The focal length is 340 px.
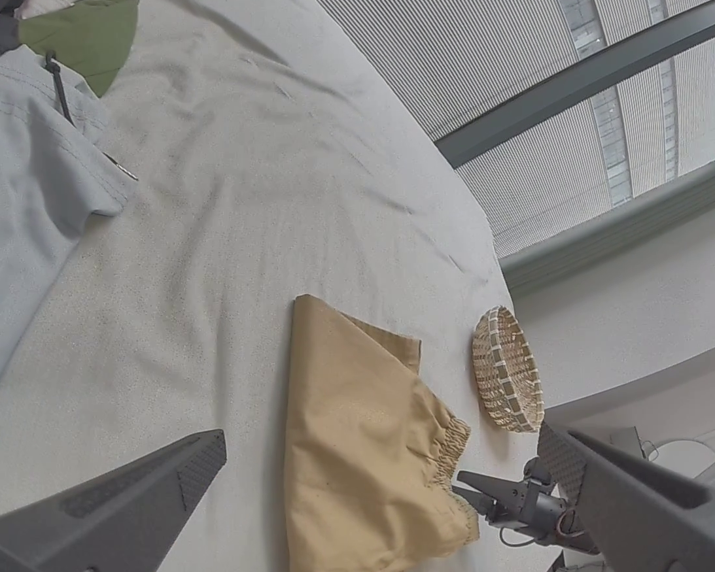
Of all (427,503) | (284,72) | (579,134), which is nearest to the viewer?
(427,503)

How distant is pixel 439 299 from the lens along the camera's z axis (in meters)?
0.634

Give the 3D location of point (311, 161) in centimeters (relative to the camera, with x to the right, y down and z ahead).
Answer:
(-6.5, -17.0, 44.5)

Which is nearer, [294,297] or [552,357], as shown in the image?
[294,297]

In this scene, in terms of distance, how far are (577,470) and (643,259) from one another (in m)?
2.231

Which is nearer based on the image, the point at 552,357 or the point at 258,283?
the point at 258,283

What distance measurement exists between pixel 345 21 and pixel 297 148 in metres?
0.931

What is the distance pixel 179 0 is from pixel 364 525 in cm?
60.1

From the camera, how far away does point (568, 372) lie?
1.720 meters

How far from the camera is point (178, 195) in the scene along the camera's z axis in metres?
0.262

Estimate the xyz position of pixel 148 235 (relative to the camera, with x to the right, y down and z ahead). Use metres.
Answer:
(-0.157, -0.036, 0.230)

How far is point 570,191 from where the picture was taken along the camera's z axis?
1.517 m

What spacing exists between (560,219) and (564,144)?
496mm

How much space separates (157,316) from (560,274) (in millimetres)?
2137

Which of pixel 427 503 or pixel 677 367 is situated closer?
pixel 427 503

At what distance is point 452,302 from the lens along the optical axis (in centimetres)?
68.5

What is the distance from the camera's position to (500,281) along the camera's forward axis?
1257mm

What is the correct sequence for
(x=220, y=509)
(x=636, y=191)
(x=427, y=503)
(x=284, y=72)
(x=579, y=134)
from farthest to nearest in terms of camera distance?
(x=636, y=191)
(x=579, y=134)
(x=284, y=72)
(x=427, y=503)
(x=220, y=509)

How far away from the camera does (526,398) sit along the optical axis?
2.340 ft

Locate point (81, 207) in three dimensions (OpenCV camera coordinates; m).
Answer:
(-0.173, -0.046, 0.174)

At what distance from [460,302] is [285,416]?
0.550 m

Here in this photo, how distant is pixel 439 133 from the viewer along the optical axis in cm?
140.4

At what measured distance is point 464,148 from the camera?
1356mm
